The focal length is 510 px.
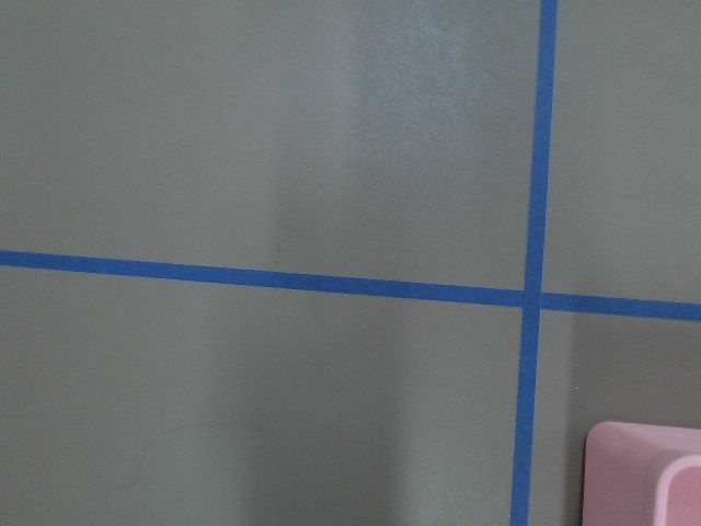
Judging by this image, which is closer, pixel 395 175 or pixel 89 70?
pixel 395 175

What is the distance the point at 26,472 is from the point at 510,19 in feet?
1.366

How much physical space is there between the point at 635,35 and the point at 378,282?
21.5cm

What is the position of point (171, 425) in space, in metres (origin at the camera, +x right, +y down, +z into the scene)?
(-0.112, 0.102, 0.314)

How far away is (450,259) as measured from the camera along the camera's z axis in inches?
11.99

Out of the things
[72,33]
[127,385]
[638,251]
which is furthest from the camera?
[72,33]

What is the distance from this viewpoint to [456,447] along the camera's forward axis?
0.296 m

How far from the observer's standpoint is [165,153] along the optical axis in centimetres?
32.7

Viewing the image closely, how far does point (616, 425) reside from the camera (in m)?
0.272

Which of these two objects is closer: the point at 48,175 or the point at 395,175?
the point at 395,175

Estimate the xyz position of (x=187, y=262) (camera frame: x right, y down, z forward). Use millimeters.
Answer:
(-104, 1, 321)

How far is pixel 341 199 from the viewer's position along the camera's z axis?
0.314 metres

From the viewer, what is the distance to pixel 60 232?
1.083 feet

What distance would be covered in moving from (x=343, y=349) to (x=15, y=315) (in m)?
0.216

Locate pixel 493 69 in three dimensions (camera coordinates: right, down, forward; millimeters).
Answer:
(87, -118, 311)

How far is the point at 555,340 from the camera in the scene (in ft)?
0.968

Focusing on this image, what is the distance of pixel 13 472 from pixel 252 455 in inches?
6.17

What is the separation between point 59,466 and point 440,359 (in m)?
0.248

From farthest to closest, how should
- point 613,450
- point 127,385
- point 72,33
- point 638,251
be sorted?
point 72,33, point 127,385, point 638,251, point 613,450

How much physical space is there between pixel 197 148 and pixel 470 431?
242mm

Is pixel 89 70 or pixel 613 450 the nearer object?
pixel 613 450

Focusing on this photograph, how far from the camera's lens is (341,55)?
321mm

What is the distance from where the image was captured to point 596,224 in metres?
0.298
